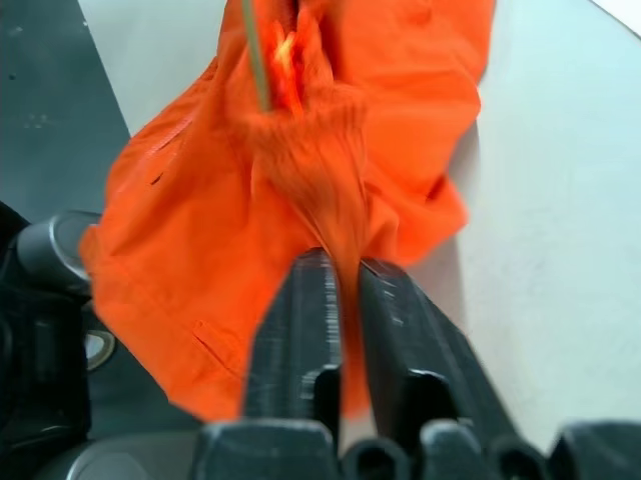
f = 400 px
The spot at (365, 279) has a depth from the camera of 3 inches.
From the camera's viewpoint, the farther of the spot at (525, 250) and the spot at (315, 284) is the spot at (525, 250).
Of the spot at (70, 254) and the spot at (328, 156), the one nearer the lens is the spot at (328, 156).
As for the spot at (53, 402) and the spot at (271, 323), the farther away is the spot at (53, 402).
